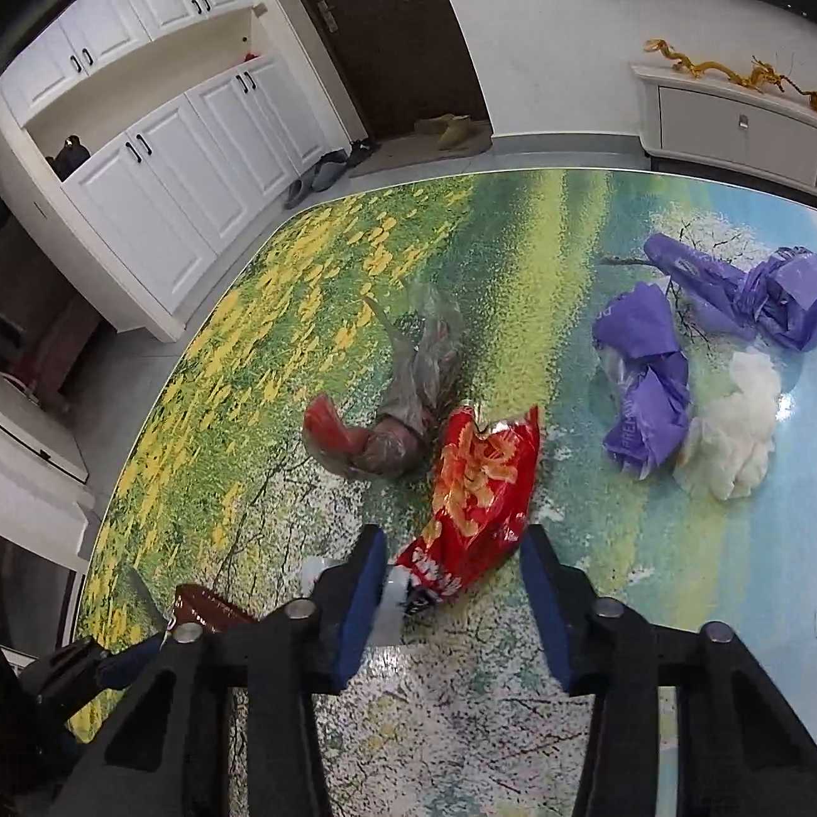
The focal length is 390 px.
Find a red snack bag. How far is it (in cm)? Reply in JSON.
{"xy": [481, 491], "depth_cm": 12.7}
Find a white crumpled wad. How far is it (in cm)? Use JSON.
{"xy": [736, 434], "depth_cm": 10.2}
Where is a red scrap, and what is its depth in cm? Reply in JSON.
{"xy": [396, 409], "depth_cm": 15.2}
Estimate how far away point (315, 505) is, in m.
0.16
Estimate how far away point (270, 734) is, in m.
0.04
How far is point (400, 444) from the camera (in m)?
0.14
